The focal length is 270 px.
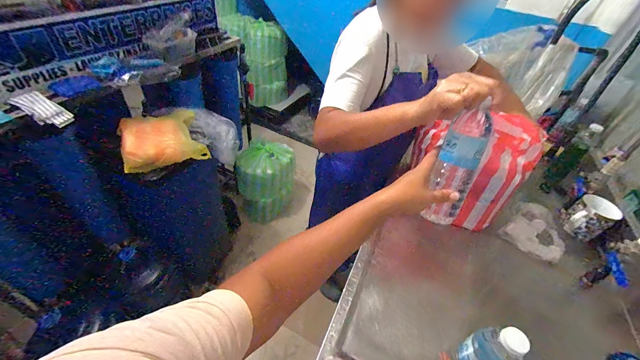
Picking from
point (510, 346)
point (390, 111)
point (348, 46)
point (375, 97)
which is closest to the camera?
point (510, 346)

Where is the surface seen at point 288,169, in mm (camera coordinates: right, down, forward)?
(-193, -63, 1642)

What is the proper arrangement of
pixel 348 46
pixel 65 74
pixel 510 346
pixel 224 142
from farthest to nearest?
pixel 224 142 → pixel 65 74 → pixel 348 46 → pixel 510 346

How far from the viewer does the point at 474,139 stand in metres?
0.40

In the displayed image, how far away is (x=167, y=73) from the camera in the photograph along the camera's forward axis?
1002mm

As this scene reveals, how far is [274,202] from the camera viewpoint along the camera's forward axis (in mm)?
1659

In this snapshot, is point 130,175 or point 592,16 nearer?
point 130,175

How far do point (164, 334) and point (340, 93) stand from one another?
0.54 meters

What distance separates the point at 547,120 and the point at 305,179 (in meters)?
1.32

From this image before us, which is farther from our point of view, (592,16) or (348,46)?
(592,16)

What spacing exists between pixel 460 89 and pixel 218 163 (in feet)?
3.15

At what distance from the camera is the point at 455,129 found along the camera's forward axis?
1.337 ft

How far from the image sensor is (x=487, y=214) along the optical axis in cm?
72.0

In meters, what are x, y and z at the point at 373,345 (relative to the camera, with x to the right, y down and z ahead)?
(0.103, 0.316, 0.517)

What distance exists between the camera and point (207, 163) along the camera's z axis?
3.479ft

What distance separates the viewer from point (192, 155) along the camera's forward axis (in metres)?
0.98

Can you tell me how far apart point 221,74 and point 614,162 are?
1.39 meters

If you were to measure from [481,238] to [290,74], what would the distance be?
6.761 feet

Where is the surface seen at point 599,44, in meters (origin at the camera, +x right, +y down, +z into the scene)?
(1.243, -0.605, 1.206)

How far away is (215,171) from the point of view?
1116 mm

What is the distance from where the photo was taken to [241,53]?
4.180 feet

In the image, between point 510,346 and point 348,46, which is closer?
point 510,346

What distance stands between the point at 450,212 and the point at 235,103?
122.9 cm
